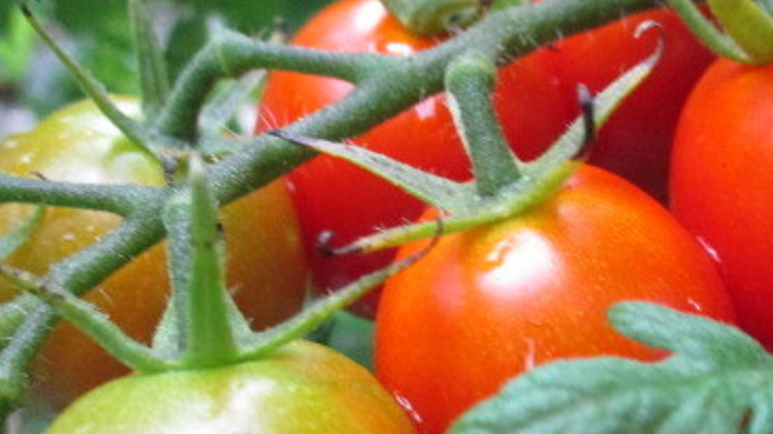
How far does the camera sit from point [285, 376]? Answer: 145 mm
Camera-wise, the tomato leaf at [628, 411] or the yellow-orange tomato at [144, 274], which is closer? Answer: The tomato leaf
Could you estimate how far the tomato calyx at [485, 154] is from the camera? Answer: 158 mm
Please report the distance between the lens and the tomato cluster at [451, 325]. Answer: 152 mm
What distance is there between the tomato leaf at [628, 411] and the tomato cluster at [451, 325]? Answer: 22 mm
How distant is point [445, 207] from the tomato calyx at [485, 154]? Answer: 6 mm
